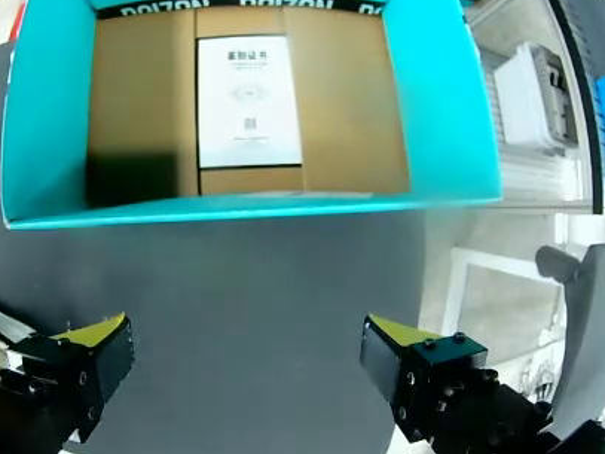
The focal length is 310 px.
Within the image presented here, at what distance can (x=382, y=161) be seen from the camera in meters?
0.364

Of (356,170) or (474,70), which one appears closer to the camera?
(474,70)

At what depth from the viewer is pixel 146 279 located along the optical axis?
0.326 metres

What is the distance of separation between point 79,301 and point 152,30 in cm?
35.8

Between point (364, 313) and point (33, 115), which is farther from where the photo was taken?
point (364, 313)

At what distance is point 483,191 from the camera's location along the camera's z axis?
246 millimetres

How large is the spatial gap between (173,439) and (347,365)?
26.4cm

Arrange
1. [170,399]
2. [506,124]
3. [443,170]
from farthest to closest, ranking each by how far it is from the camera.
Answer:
[506,124] > [170,399] > [443,170]

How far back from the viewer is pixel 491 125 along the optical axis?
22.4 centimetres

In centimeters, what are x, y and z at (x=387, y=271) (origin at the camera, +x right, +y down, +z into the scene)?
(10.5, 5.5, 37.7)

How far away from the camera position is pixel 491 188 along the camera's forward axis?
236 mm

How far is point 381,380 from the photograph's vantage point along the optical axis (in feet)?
0.321

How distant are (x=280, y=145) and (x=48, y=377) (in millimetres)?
321

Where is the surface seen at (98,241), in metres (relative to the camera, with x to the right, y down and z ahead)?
(-0.237, 0.020, 0.313)

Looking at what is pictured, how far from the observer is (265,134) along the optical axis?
340mm

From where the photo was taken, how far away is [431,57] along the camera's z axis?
0.910 ft

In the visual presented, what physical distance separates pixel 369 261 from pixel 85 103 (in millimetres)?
395

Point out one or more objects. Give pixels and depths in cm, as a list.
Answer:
- white sheet (250, 104): 33.6 cm
- teal box (39, 113): 19.6 cm
